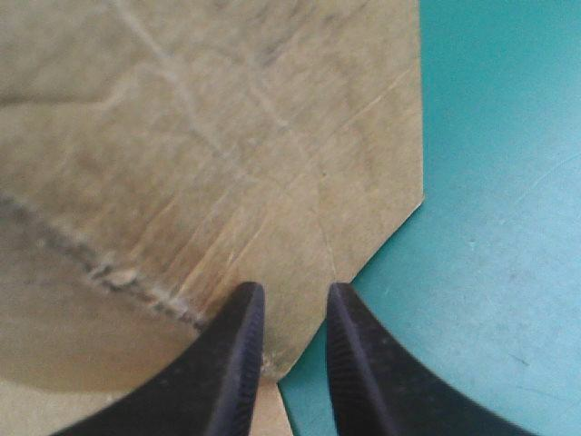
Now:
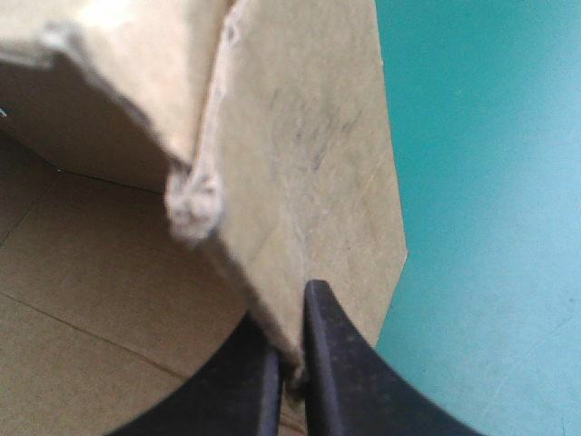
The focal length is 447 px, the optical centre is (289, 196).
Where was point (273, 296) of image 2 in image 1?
moved
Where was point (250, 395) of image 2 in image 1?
on the gripper
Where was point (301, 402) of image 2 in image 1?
on the gripper
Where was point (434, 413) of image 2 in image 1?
on the gripper
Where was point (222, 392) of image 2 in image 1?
on the gripper
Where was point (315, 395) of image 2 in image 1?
on the gripper
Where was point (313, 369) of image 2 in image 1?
on the gripper
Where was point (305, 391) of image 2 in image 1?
on the gripper
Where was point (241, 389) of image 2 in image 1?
on the gripper
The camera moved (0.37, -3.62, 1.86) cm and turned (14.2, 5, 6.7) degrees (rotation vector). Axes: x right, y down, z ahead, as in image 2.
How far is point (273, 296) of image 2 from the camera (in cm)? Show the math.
Same point in image 1: it moved, so can't triangulate
Estimated depth ≈ 8.8 cm
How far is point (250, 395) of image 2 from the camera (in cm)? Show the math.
Same point in image 1: it moves with the camera, so can't triangulate
Estimated depth ≈ 6.9 cm
